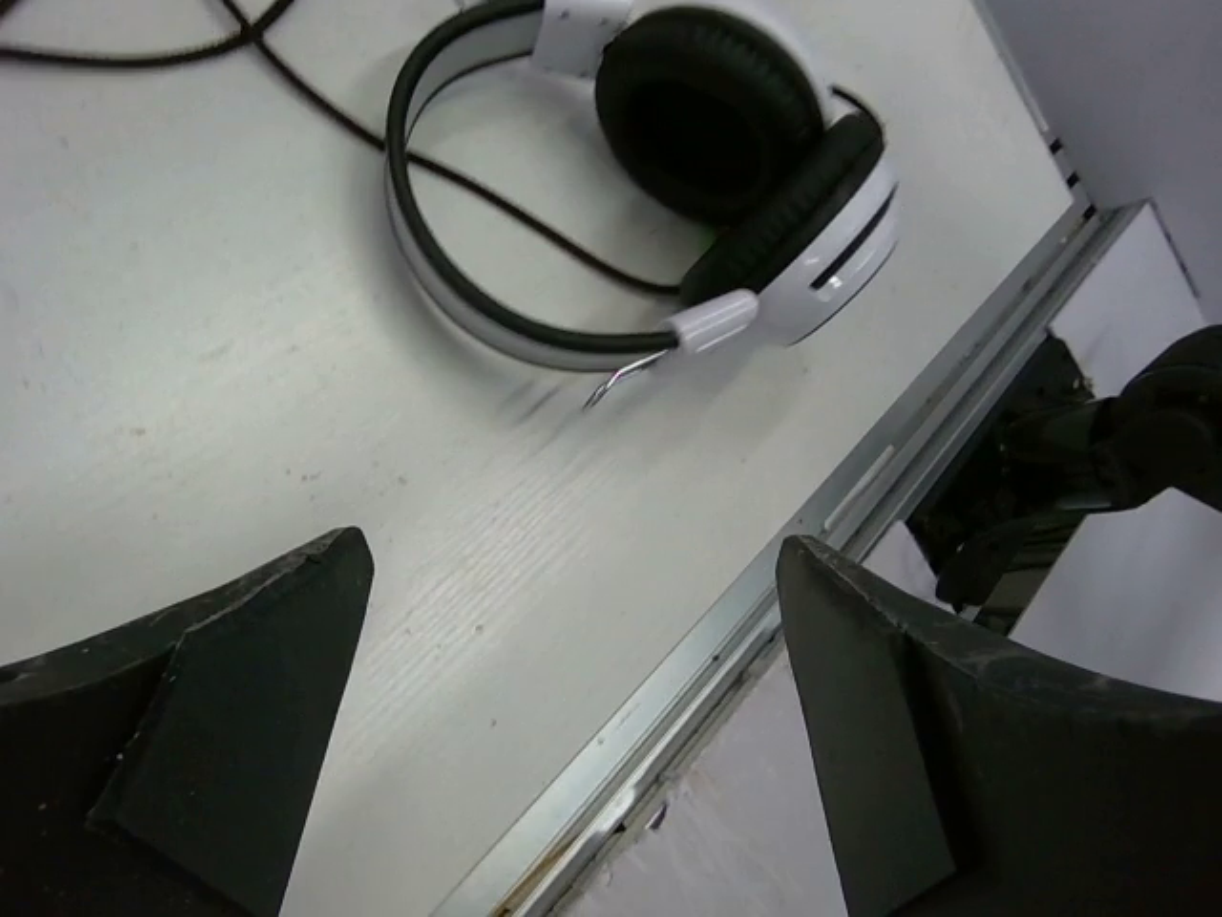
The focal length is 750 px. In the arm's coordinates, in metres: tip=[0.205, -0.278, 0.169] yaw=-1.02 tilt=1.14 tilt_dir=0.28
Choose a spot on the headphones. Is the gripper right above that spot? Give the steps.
Headphones: pixel (722, 119)
Spot straight below the gripper: (382, 573)
Error right in the image ≈ 0.114 m
Error up in the image ≈ 0.186 m
Image right, in the arm's axes = (cos(yaw), sin(yaw)) = (cos(-1.02), sin(-1.02)) = (0.523, -0.852)
Image up, in the arm's axes = (-sin(yaw), cos(yaw)) = (0.852, 0.523)
Move = error right × image right + error up × image up = 0.114 × (0.523, -0.852) + 0.186 × (0.852, 0.523) = (0.218, 0.000) m
Target = tip + move = (0.205, -0.278) + (0.218, 0.000) = (0.423, -0.278) m
Distance to move = √(0.218² + 0.000²) = 0.218 m
Lined up (within 0.02 m)? 0.218 ≥ 0.02, so no
